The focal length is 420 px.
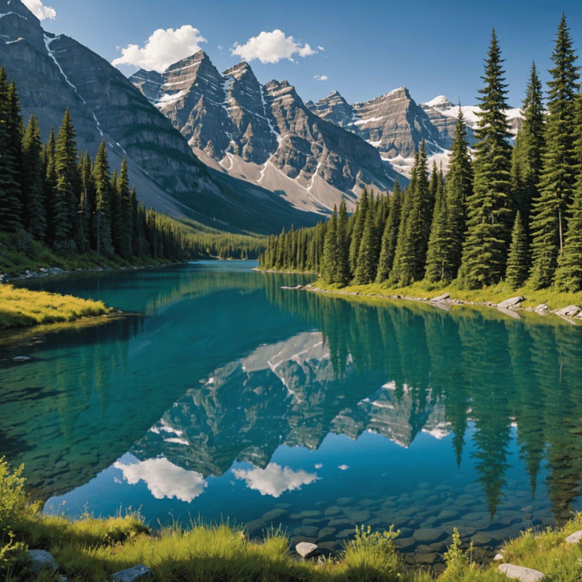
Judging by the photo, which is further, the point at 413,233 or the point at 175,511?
the point at 413,233

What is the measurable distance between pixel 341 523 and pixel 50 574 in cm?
608

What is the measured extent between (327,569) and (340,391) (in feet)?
46.0

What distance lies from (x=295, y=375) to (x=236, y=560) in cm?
1775

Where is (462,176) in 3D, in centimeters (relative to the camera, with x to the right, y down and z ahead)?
(2585, -1724, 6284)

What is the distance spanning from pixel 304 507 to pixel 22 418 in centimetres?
1081

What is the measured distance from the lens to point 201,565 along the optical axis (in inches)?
227

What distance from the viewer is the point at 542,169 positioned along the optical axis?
53.9 metres

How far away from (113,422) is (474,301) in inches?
1955

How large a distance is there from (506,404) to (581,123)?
46551mm

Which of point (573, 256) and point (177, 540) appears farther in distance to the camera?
point (573, 256)

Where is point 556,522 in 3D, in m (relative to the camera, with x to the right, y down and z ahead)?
(5.78, 5.03, 9.08)

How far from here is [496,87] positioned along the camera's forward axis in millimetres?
54656

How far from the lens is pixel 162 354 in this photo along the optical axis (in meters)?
26.4

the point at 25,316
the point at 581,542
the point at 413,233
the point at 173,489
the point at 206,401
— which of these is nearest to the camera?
the point at 581,542

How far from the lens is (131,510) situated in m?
9.87

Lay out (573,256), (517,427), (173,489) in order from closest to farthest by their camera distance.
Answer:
1. (173,489)
2. (517,427)
3. (573,256)

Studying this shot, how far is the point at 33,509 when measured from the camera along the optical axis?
25.6 ft

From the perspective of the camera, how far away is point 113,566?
5.92 metres

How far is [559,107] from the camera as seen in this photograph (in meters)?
51.2

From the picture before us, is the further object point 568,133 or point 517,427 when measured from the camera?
point 568,133

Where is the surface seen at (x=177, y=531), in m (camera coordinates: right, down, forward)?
(-2.19, 4.65, 8.08)

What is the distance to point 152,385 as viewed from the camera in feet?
65.6
